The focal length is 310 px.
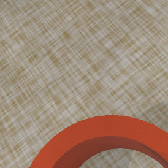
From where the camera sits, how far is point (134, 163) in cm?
20.4

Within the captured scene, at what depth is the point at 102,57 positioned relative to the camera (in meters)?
0.235

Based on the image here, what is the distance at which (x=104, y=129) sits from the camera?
167 mm

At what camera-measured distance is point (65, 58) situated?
24.2 cm

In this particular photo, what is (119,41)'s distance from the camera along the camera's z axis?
0.774ft

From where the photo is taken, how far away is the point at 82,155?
0.194 metres

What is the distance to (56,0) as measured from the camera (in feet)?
0.864

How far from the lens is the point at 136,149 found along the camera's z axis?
20.0 centimetres
